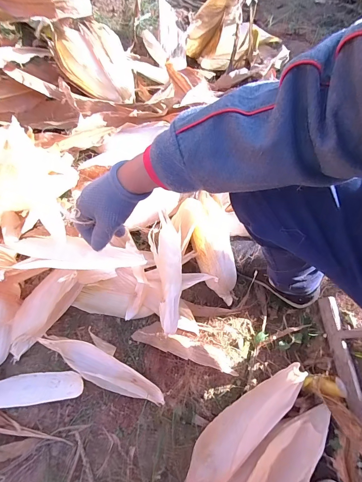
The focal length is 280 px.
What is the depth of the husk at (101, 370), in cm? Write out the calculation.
Opposite edges: (46, 337), (163, 405)
Actual size ≈ 24.5 cm
Size in pixels = √((163 − 46)² + (405 − 337)²) = 135 px
Distance = focal length × actual size ÷ size in pixels = 280 × 24.5 ÷ 135 = 50.8 cm
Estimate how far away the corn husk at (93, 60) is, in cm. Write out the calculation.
Opposite edges: (92, 18), (93, 97)
Actual size ≈ 20.6 cm
Size in pixels = √((93 − 92)² + (97 − 18)²) = 79 px
Distance = focal length × actual size ÷ size in pixels = 280 × 20.6 ÷ 79 = 73.0 cm
